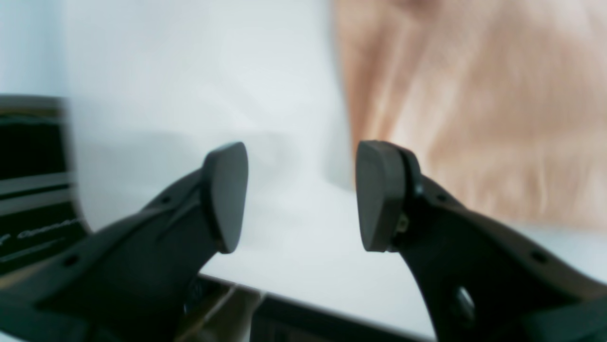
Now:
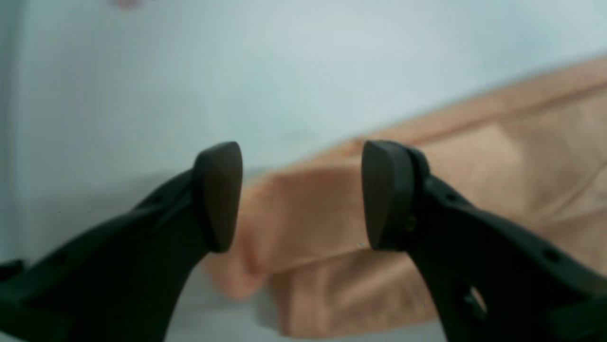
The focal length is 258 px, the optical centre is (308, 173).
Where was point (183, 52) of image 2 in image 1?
out of view
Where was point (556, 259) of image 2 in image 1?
on the gripper
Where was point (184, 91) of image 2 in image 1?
out of view
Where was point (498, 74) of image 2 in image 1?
out of view
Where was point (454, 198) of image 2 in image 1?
on the gripper
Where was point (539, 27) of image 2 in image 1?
out of view
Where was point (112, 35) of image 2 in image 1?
out of view
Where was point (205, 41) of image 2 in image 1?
out of view
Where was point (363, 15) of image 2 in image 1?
out of view
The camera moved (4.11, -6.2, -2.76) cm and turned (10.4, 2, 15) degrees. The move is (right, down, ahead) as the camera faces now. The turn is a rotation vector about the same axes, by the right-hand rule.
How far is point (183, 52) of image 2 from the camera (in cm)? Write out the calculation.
In image 1: out of view, so can't triangulate
Estimated depth ≈ 21.7 cm
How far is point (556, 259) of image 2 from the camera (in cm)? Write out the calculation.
In image 1: it moves with the camera, so can't triangulate
Estimated depth ≈ 5.2 cm
